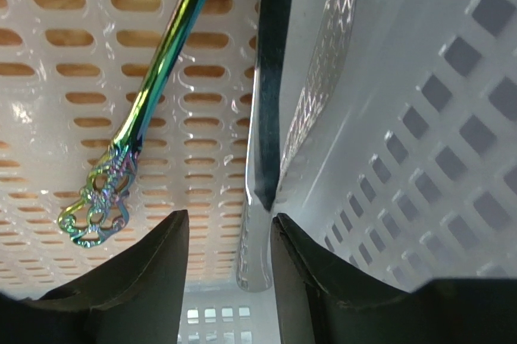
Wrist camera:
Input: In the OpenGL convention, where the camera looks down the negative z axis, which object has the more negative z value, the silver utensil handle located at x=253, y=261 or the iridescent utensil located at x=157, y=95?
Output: the silver utensil handle
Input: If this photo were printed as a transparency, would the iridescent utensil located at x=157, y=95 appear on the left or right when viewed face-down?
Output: right
